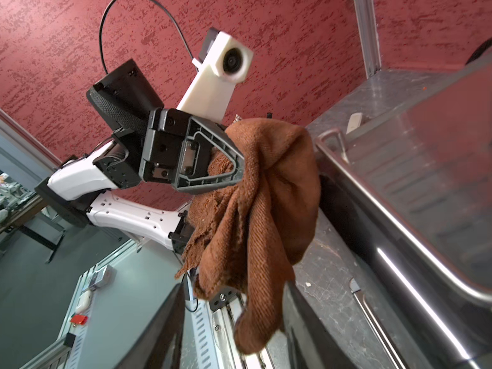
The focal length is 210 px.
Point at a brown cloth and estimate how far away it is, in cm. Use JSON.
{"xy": [254, 219], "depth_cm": 12.3}
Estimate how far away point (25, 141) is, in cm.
55.9
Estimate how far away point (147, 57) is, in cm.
57.5
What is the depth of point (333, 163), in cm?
14.2
